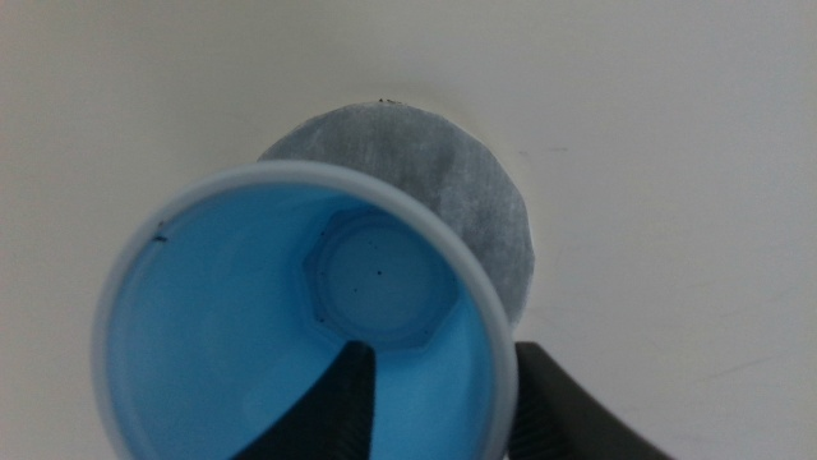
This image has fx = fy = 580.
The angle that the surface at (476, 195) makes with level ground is 2 degrees.
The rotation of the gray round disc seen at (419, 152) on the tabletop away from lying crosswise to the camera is 32 degrees.
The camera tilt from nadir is 10 degrees.
